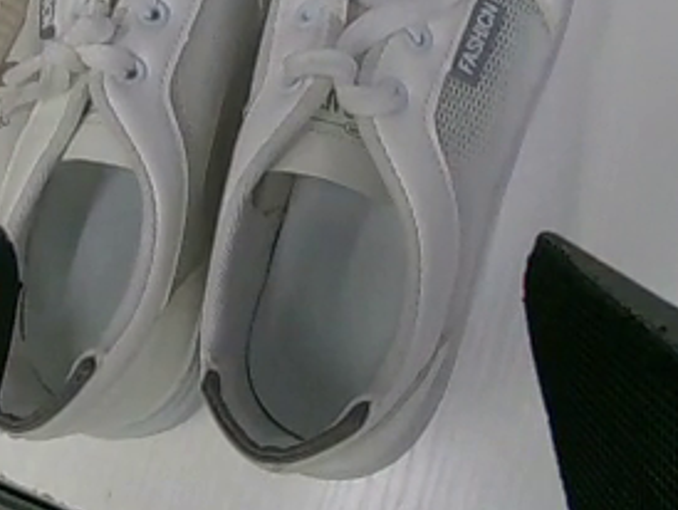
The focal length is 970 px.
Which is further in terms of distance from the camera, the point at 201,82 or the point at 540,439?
the point at 540,439

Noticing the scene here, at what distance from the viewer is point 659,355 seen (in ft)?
0.34

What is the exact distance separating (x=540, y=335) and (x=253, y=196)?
0.14 metres

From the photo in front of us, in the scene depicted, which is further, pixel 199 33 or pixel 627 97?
pixel 627 97

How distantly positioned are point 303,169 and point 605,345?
14.7 cm

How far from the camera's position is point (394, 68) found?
0.25 metres

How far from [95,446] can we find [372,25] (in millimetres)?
184

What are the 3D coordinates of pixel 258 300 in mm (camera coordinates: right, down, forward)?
(-25, 14, 304)

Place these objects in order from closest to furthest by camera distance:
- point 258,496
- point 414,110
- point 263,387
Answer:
point 414,110 < point 263,387 < point 258,496

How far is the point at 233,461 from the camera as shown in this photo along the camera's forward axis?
0.34m

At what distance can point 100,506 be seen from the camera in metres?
0.34

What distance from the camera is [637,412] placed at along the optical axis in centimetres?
11.0

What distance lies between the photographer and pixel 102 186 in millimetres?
275

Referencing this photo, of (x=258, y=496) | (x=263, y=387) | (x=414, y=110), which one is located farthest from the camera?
(x=258, y=496)

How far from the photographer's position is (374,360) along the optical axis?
0.31 m

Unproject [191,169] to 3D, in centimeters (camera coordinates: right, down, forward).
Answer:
(-4.1, -2.4, 27.0)

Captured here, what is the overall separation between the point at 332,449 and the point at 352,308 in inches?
2.95

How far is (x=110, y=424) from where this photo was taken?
0.29m

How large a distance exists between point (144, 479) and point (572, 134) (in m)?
0.18

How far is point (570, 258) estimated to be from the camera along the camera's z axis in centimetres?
13.6

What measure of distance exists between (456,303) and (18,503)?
182mm

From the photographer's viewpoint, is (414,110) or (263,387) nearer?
(414,110)

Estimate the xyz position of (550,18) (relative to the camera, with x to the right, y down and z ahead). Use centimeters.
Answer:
(6.2, -7.0, 28.3)
